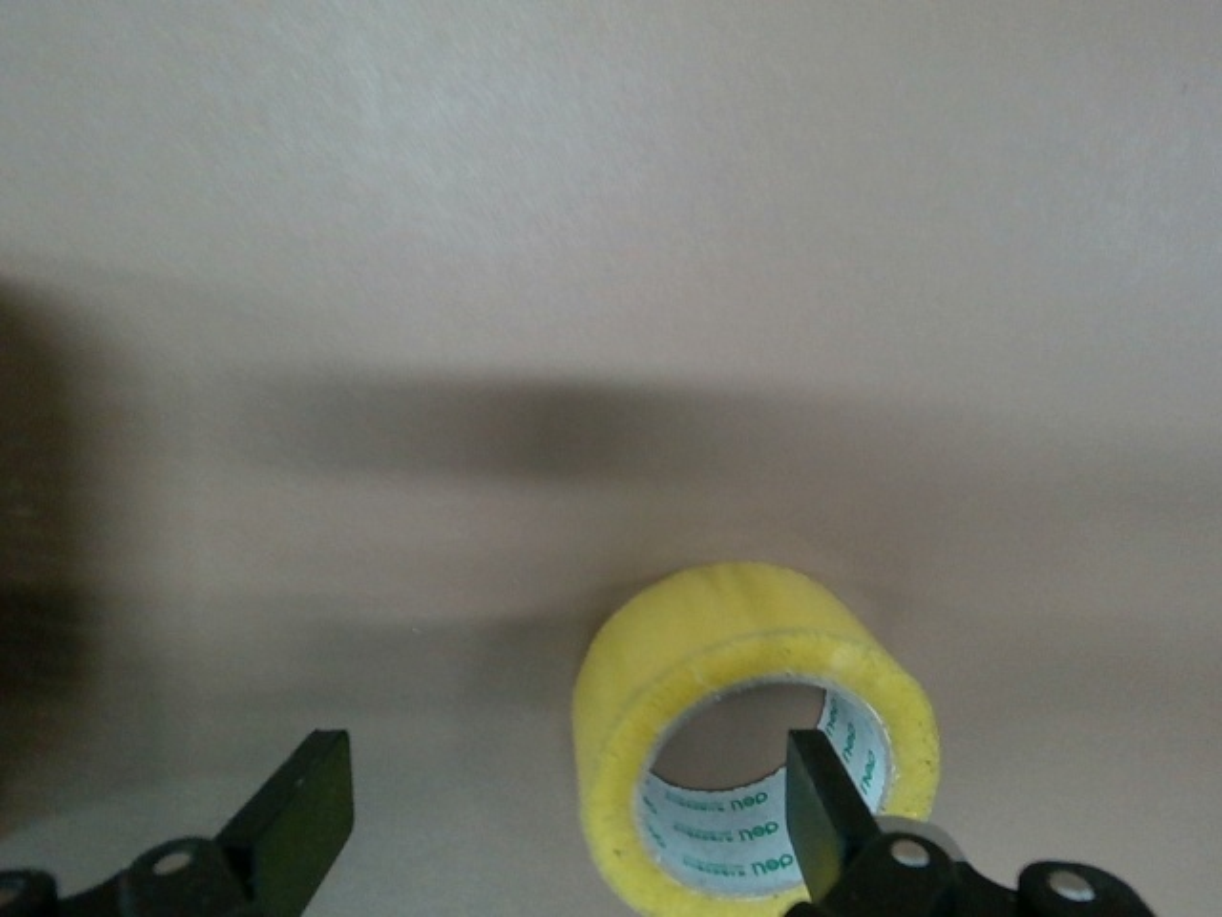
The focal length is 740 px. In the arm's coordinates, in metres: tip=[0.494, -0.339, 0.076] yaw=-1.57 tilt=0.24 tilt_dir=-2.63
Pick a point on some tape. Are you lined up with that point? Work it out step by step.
Tape: pixel (707, 635)
Where the gripper would land: (555, 588)
Error right in the picture: about 0.040 m
Error up in the picture: about 0.004 m
Picture right, in the arm's axes = (cos(yaw), sin(yaw)) = (cos(-1.57), sin(-1.57)) = (0.001, -1.000)
Picture up, in the arm's axes = (-sin(yaw), cos(yaw)) = (1.000, 0.001)
Move = error right * picture right + error up * picture up = 0.040 * (0.001, -1.000) + 0.004 * (1.000, 0.001) = (0.004, -0.040) m
Goal = tip + move = (0.494, -0.339) + (0.004, -0.040) = (0.498, -0.379) m
Length of the move = sqrt(0.004^2 + (-0.040)^2) = 0.040 m
Lined up (within 0.02 m)? 0.040 >= 0.02, so no
